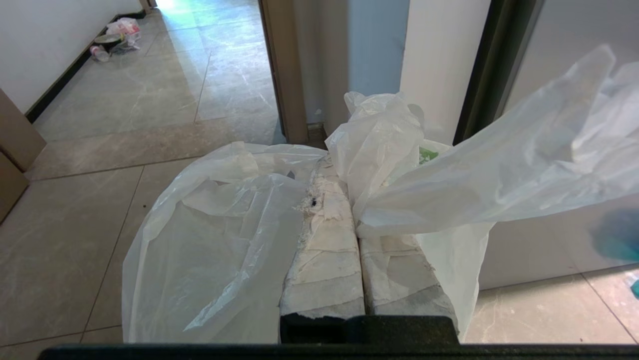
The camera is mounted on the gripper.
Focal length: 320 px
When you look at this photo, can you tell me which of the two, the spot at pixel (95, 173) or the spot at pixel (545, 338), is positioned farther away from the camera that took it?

spot at pixel (95, 173)

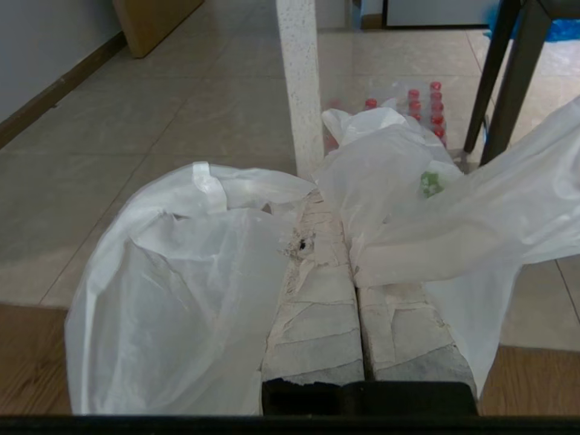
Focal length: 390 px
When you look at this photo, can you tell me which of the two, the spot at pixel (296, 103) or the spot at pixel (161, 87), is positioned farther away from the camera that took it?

spot at pixel (161, 87)

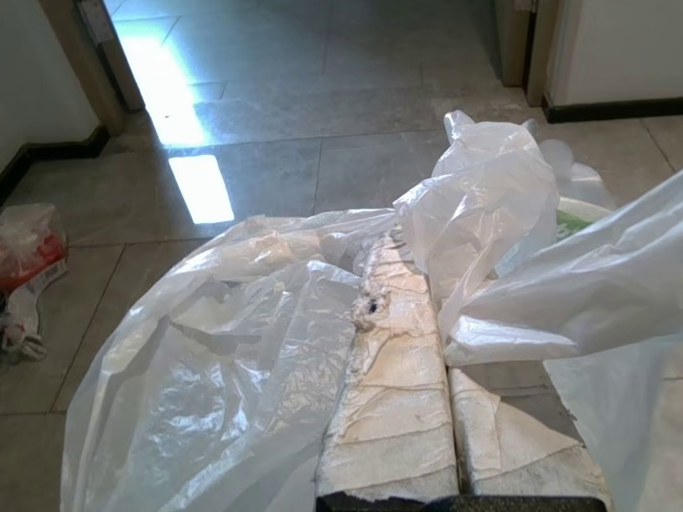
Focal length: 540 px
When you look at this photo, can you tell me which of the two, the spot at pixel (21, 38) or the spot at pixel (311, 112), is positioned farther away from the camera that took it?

spot at pixel (311, 112)

